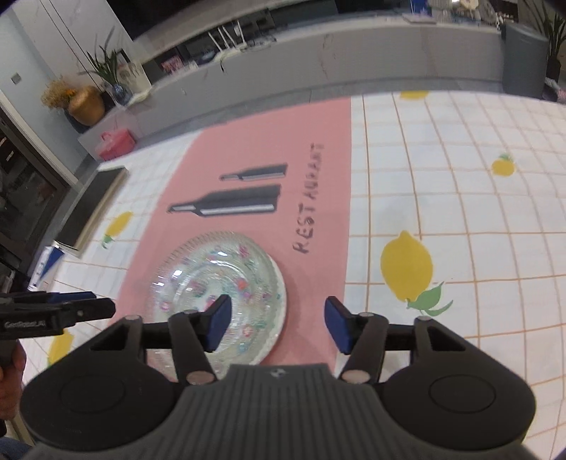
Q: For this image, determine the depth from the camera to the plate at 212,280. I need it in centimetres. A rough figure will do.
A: About 26 cm
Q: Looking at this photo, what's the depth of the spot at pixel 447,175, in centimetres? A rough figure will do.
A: About 25 cm
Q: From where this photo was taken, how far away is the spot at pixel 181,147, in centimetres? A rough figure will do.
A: About 48 cm
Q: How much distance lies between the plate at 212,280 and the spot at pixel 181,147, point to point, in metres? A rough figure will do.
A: About 0.34 m
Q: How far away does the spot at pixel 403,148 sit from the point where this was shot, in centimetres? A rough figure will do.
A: About 29 cm
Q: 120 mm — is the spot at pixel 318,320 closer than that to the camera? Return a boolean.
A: False
